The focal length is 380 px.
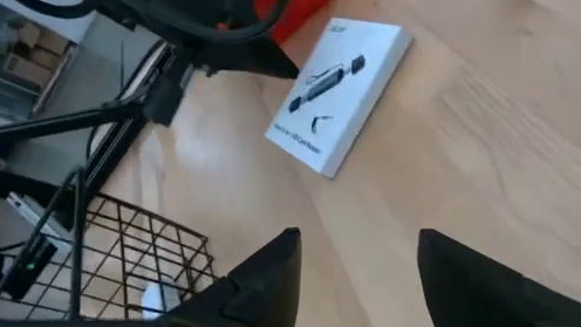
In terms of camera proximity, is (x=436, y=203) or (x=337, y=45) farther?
(x=337, y=45)

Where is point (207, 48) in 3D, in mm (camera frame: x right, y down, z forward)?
(-62, -87, 299)

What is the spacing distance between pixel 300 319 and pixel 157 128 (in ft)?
1.348

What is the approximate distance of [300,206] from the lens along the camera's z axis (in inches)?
11.52

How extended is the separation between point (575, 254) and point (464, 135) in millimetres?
85

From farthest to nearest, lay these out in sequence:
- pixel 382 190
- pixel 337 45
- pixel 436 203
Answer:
1. pixel 337 45
2. pixel 382 190
3. pixel 436 203

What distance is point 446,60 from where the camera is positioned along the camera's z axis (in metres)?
0.239

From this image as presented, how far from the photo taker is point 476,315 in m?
0.069

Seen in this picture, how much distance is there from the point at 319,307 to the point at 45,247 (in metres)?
0.670

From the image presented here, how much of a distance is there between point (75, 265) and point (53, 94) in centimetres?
584.6

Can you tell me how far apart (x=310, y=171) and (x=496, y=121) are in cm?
14.0

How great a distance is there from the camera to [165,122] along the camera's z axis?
288 millimetres

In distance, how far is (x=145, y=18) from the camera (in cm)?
26.1

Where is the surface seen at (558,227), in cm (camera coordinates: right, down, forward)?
(12.2, 2.9, 16.1)

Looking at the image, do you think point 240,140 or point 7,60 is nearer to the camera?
point 240,140

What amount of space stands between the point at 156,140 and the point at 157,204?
120 mm

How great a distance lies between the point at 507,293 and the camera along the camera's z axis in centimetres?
6.2

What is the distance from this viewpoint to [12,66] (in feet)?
15.855

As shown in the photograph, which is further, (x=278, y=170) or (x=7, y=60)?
(x=7, y=60)

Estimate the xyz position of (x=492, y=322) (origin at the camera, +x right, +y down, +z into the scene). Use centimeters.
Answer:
(3.6, 2.9, 6.4)

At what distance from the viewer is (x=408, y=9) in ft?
0.924

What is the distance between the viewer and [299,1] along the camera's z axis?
1.204ft

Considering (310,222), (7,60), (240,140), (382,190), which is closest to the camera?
(382,190)
